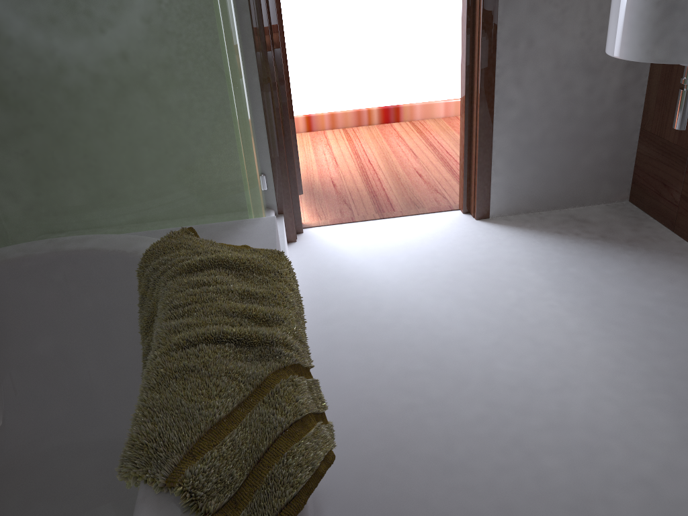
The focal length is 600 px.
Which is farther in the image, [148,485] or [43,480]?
[43,480]

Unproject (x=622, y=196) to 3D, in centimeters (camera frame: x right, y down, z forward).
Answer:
(117, -26, 251)

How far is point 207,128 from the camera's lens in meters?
1.44

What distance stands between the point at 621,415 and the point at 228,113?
3.92ft

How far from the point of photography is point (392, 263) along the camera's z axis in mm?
2210

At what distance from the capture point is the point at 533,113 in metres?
2.30

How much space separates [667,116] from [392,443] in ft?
5.39

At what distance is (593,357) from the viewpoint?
1646mm

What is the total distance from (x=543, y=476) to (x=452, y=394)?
12.6 inches

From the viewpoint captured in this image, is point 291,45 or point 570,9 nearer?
point 570,9

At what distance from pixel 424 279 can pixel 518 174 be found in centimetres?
67

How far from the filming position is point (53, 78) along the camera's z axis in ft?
4.41

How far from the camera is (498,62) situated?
7.19 ft

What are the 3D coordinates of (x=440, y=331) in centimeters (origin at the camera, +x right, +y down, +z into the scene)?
(29, 22, 181)

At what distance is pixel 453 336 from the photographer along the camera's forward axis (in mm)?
1780

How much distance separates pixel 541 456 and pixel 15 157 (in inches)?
55.6

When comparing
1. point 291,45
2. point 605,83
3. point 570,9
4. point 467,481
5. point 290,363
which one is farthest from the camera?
point 291,45

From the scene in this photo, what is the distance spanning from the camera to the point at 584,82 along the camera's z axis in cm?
227

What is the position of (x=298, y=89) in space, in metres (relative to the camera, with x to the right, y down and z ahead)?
(-0.28, -1.05, 3.71)

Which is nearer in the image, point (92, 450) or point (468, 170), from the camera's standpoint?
point (92, 450)

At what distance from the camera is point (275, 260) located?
4.16ft

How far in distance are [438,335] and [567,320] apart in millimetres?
396

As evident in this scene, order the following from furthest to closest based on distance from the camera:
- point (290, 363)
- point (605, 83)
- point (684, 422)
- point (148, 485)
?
1. point (605, 83)
2. point (684, 422)
3. point (290, 363)
4. point (148, 485)
